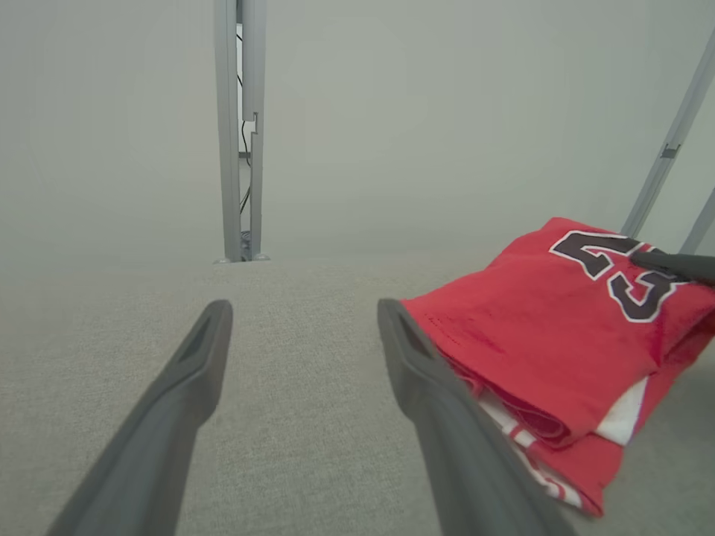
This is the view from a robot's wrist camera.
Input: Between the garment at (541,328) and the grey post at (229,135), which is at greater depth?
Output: grey post
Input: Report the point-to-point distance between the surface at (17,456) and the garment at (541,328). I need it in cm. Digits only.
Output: 32.3
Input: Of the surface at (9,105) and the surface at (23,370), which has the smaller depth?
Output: surface at (23,370)
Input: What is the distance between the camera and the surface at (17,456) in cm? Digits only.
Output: 15.9
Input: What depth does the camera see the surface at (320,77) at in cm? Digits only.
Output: 60.7
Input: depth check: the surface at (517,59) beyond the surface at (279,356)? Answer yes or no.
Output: yes
